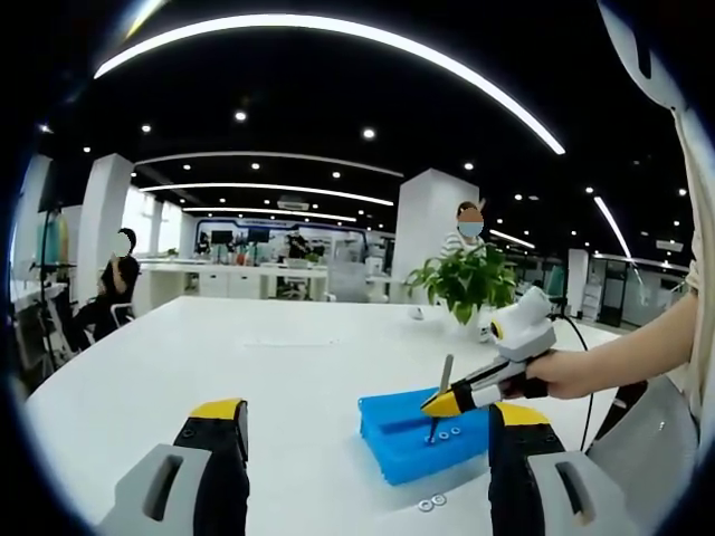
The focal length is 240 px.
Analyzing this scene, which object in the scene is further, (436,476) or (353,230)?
(353,230)

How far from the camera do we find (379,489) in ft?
0.603

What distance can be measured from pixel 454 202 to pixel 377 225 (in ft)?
7.427

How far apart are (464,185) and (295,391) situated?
146.12 inches

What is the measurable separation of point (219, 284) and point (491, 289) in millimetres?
2582

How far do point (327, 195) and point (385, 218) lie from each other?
138.1 centimetres

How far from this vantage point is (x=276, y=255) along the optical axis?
4923mm

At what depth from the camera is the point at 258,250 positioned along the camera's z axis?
4.850m

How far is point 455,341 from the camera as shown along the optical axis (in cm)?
73.8

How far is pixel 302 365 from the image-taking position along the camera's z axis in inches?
18.52

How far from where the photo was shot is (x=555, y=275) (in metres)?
1.361

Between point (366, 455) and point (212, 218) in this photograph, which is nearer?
point (366, 455)

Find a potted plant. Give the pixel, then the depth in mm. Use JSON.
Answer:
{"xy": [463, 279], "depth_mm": 688}

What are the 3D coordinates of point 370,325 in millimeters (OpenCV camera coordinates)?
(1, 122, 842)

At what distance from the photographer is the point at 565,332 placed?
3.000 feet

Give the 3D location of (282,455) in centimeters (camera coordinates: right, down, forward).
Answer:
(-10.4, 19.4, 21.6)

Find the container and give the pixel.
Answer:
[390, 437]

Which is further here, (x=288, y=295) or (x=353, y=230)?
(x=353, y=230)

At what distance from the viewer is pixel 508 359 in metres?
0.247
